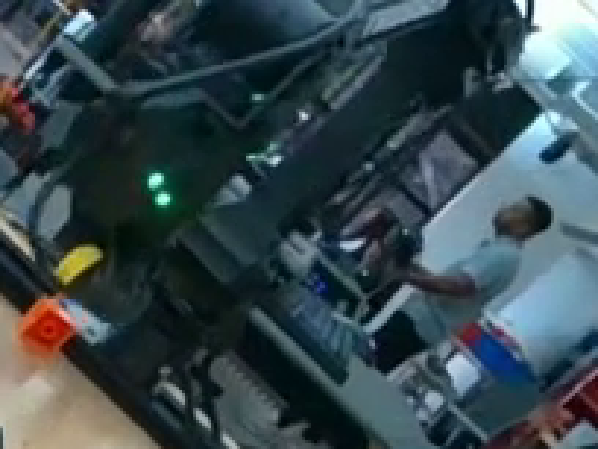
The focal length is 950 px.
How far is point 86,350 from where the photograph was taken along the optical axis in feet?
2.433

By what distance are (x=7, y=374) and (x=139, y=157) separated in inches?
7.42

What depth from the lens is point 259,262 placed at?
2.414ft

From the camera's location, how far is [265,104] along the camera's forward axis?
555 millimetres

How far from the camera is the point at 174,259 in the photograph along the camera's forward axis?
0.739 meters

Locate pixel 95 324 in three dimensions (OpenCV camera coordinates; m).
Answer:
(-0.166, 0.081, 0.762)

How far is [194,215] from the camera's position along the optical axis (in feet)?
1.901

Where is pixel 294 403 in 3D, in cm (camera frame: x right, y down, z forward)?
(-0.8, 23.6, 126.8)

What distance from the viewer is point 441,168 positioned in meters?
4.875

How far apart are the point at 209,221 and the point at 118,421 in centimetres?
17.0

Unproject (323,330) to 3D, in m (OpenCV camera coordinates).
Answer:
(0.033, 0.162, 1.482)

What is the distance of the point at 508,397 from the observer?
473.6 cm

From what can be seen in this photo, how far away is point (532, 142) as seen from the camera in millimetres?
5095

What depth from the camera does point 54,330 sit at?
0.710 m

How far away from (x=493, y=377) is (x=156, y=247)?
431.0 cm
